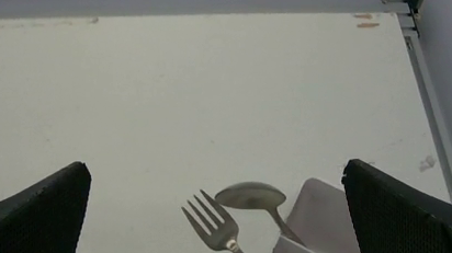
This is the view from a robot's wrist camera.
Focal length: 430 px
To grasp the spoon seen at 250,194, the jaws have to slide right.
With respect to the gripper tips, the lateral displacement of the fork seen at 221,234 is 0.1 centimeters right.
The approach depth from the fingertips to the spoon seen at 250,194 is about 6.4 centimeters.
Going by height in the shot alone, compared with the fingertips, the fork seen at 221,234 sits lower.
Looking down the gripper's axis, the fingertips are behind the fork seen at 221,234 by 4.7 centimeters.
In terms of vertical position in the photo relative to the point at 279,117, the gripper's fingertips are further down.
